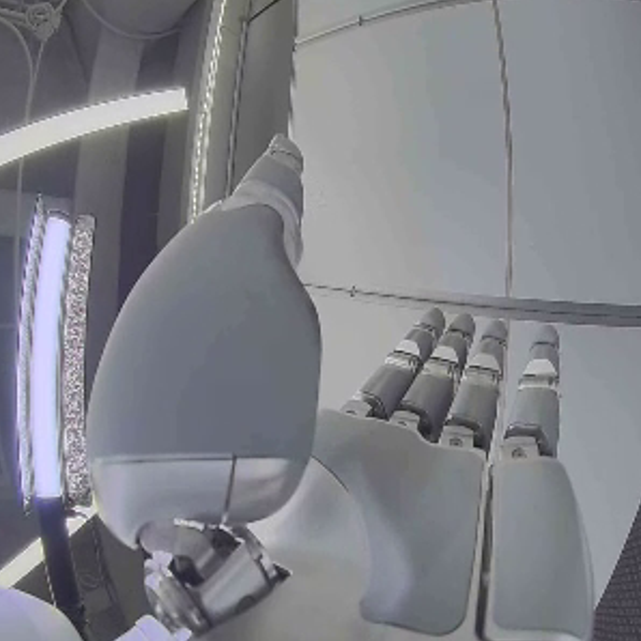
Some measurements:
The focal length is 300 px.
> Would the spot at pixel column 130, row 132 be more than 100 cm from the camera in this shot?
yes
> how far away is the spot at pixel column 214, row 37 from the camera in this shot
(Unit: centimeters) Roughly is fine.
141 cm
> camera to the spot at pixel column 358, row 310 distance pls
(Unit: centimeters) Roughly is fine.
101 cm
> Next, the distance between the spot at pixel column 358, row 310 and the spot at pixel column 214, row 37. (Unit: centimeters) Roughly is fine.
167 cm
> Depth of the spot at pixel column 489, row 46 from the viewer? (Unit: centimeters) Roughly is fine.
63 cm
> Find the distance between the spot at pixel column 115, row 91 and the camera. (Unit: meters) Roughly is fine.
1.38 m
